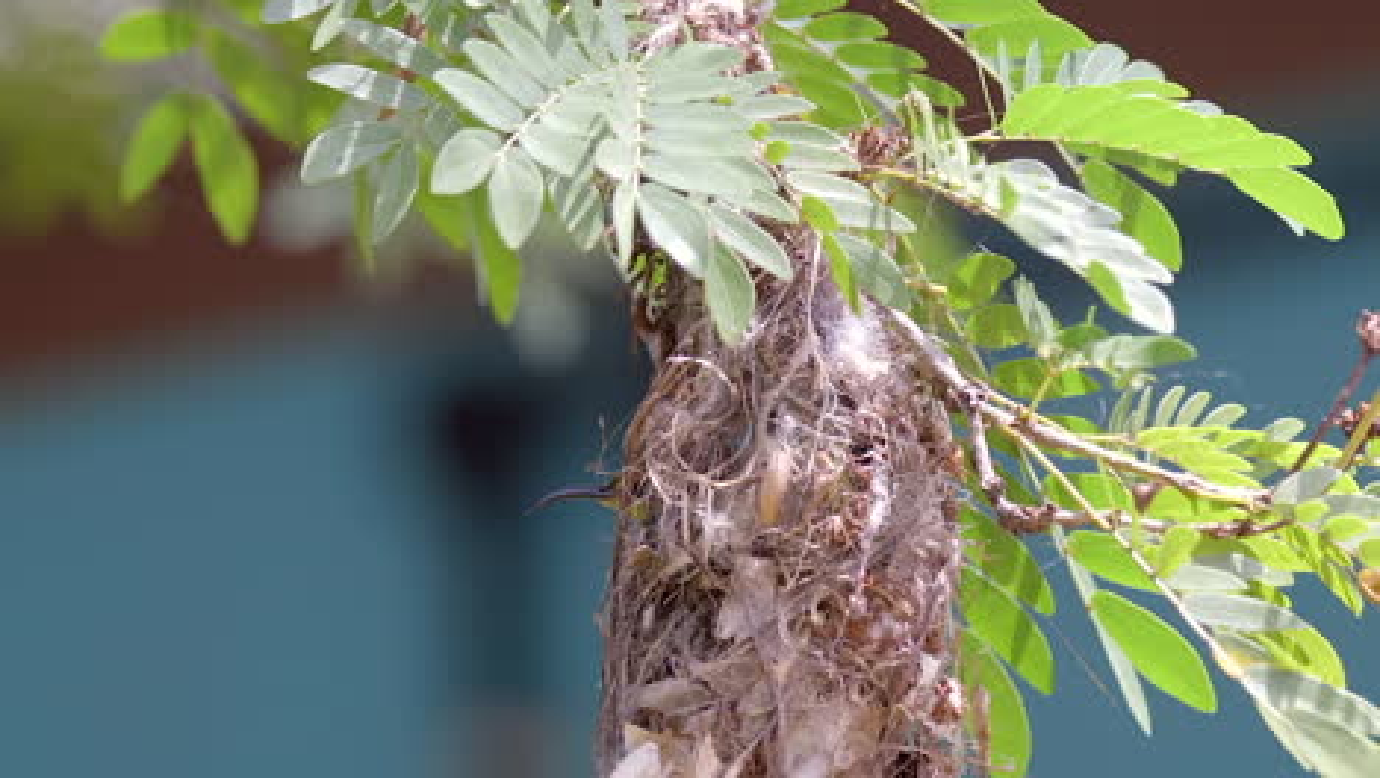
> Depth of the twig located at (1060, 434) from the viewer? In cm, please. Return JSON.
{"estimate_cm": 70.2}
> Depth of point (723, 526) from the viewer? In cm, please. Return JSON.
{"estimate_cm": 69.5}
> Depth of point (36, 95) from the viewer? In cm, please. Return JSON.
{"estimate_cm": 93.7}
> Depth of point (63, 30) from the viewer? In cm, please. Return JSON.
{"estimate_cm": 91.8}
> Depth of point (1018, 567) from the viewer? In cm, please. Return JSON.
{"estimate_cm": 73.8}
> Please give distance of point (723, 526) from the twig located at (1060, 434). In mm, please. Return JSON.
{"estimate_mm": 75}
